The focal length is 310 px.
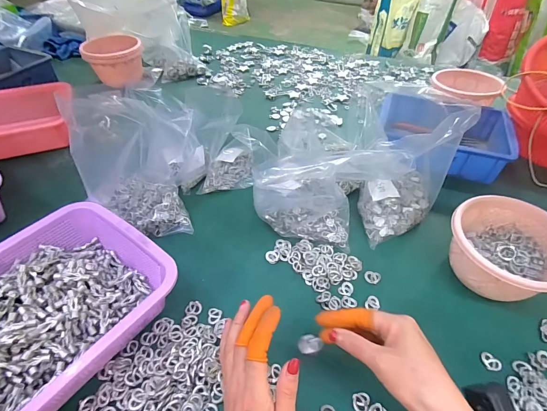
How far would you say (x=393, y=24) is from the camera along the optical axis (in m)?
2.298

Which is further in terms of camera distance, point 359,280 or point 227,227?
point 227,227

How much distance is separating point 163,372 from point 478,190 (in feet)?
2.040

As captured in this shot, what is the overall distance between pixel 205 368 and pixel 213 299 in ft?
0.303

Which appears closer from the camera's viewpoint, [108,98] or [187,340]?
[187,340]

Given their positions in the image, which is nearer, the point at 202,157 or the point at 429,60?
the point at 202,157

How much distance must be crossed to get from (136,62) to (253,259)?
671 millimetres

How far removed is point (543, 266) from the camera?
424 millimetres

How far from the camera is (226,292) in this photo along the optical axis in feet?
1.436

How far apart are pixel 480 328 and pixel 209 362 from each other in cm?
34.6

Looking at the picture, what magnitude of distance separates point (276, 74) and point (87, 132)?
0.645 meters

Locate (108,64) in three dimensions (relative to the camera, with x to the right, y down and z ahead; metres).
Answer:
(-0.403, -0.341, 0.770)

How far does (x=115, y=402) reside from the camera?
33.7cm

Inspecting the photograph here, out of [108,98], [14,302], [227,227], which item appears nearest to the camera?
[14,302]

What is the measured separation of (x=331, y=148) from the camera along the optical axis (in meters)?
0.549

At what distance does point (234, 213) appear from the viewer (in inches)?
21.30

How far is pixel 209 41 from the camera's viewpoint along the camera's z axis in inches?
41.49

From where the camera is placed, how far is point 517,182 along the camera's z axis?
0.621m

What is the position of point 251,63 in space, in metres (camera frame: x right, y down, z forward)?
(-0.068, -0.430, 0.960)

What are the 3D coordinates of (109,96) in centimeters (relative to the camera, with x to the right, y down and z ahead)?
(-40.1, -26.4, 76.9)

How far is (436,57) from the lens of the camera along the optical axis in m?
2.385

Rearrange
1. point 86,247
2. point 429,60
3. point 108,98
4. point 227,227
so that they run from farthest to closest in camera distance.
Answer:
point 429,60 → point 108,98 → point 227,227 → point 86,247

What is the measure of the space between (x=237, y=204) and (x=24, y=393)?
1.200 ft
